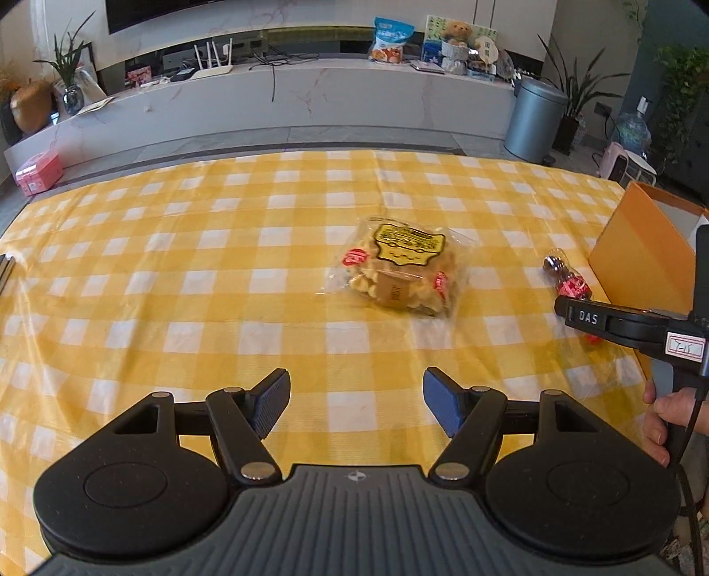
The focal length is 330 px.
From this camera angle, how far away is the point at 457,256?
11.93 inches

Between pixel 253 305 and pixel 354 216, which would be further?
pixel 354 216

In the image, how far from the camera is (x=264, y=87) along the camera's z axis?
48.99 inches

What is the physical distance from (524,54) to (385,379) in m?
2.011

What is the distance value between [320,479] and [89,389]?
245mm

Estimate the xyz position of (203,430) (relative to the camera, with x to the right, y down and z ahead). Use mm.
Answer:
(-46, 40, 86)

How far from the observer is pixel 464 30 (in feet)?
3.946

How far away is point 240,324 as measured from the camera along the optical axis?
242mm

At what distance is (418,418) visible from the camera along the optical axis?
204 mm

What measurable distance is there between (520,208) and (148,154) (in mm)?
1658

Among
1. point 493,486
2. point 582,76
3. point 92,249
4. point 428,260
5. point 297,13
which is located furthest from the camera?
point 582,76

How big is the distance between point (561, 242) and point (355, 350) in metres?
0.277

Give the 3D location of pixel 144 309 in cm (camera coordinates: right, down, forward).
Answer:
(-18.4, 1.1, 24.4)

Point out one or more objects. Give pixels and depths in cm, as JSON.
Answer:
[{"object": "waffle bag", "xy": [401, 270], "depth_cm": 23.9}]

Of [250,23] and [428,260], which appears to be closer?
[428,260]

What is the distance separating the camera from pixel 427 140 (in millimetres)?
1393

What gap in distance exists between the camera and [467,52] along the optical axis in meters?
1.256

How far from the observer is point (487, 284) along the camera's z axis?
0.924 feet
